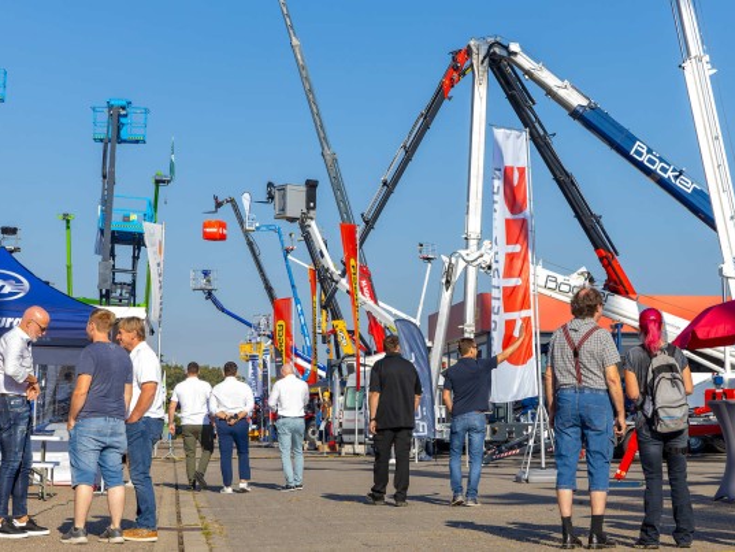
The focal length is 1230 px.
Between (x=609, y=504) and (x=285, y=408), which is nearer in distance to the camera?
(x=609, y=504)

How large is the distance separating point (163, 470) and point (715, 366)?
14.4 metres

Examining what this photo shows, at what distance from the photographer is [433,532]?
31.7 feet

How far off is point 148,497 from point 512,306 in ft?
28.1

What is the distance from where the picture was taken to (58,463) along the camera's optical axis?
15686 mm

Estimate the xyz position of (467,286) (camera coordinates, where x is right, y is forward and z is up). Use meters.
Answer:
(2.10, 25.78, -0.23)

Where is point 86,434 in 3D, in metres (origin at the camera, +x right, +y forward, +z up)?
(-2.02, 8.92, -1.14)

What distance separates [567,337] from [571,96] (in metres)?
20.2

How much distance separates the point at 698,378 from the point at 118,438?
24.4 metres

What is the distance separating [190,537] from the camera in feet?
31.8

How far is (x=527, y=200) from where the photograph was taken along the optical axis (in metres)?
17.3

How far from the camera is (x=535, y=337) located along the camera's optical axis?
1718cm

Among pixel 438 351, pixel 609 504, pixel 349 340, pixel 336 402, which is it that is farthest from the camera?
pixel 349 340

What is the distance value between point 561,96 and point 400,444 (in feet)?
54.6

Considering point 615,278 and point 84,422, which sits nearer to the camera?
point 84,422

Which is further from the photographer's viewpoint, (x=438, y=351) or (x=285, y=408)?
(x=438, y=351)

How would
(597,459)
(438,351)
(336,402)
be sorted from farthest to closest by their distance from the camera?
1. (336,402)
2. (438,351)
3. (597,459)

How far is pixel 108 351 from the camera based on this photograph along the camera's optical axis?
9021 mm

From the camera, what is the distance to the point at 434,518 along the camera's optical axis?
433 inches

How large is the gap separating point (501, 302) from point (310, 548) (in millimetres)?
9076

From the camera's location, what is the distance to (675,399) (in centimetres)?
852

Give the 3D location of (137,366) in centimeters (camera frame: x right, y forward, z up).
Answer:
(-186, 1004, -73)

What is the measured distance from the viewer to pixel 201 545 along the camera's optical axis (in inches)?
355
